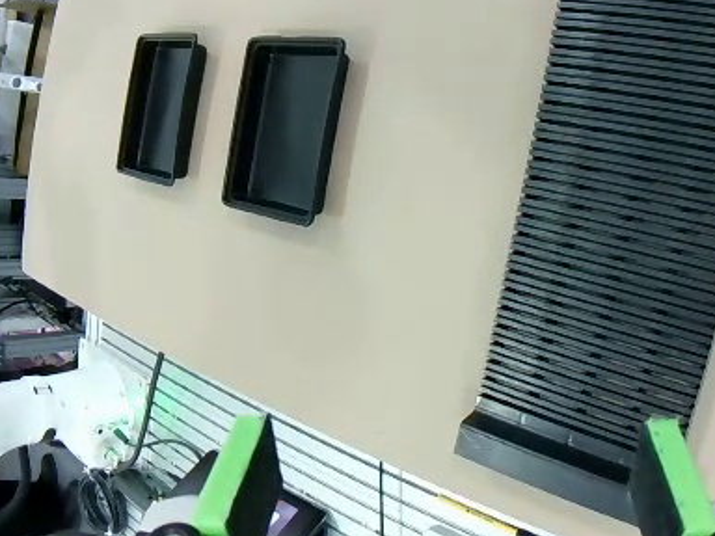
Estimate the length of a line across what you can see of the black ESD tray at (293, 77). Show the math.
Real span ≈ 19.2 cm
Edges: (269, 217), (300, 37)
Apparent span = sqrt((300 - 269)^2 + (217 - 37)^2) = 183 px
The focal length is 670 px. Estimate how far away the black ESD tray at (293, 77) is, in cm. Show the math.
Depth = focal length * real span / apparent span = 670 * 19.2 / 183 = 70.3 cm
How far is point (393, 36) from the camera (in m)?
0.64
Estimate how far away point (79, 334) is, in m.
2.20
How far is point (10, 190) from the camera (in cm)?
181.6
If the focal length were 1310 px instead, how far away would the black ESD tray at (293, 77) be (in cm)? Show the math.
Depth = focal length * real span / apparent span = 1310 * 19.2 / 183 = 137.4 cm
